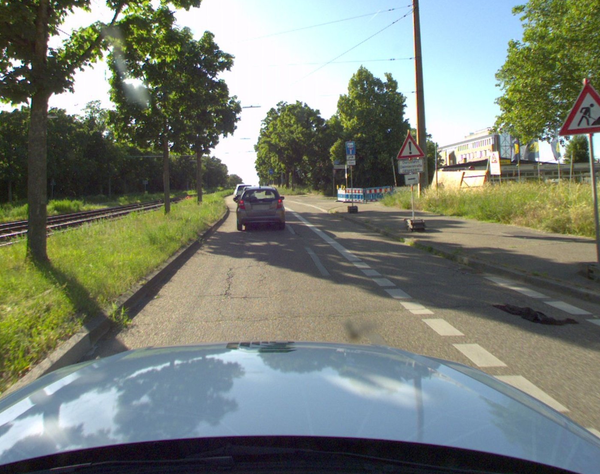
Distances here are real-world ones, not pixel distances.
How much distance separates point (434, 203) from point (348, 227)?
6.14 m

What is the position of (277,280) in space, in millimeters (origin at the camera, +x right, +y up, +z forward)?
(-387, -679, 6841)

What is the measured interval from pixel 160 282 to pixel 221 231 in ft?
24.0

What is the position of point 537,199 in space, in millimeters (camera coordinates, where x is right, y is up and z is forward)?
(6572, 1090, 12468)

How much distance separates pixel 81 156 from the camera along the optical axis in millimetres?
50297

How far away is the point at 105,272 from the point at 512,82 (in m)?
32.5

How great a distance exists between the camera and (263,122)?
60.0m

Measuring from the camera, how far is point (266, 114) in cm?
6006

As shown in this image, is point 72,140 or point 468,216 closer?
point 468,216

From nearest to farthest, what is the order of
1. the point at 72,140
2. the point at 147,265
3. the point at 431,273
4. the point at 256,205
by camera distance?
the point at 147,265, the point at 431,273, the point at 256,205, the point at 72,140

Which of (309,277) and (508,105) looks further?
(508,105)

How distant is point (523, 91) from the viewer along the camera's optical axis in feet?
83.4

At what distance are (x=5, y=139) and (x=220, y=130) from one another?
30160mm

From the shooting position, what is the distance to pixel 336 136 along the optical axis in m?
49.1

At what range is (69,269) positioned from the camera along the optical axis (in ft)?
19.7

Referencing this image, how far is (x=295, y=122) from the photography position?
159ft

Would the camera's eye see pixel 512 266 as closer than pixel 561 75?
Yes

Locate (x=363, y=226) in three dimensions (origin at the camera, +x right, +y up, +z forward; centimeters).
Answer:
(224, 43, 1583)

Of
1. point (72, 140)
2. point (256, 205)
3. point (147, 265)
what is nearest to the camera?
point (147, 265)

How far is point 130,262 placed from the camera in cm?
655

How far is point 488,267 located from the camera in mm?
7961

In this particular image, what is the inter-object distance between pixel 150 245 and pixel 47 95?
348cm

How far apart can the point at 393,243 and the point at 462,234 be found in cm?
195
